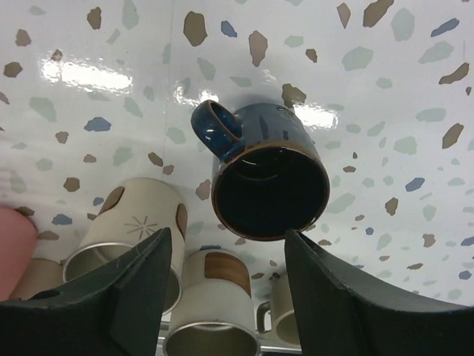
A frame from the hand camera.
1. The dark blue mug: still ahead of the fingertips after they advance 30 millimeters in the direction they face?
Yep
2. Should the TCP slide left or right to align with the dark blue mug? Use a full sentence.
Aligning the TCP with the dark blue mug requires a shift to the right.
3. Ignoring left-right and up-down, how far ahead of the fingers along the gripper's axis is the pink cup? A rough figure will do. Use a full sentence.
The remaining forward travel before the fingers are even with the pink cup is 51 millimeters.
4. Sideways adjustment for the pink cup? A rough figure will do. Use a full sentence.
With respect to the gripper tips, the lateral displacement of the pink cup is 176 millimeters left.
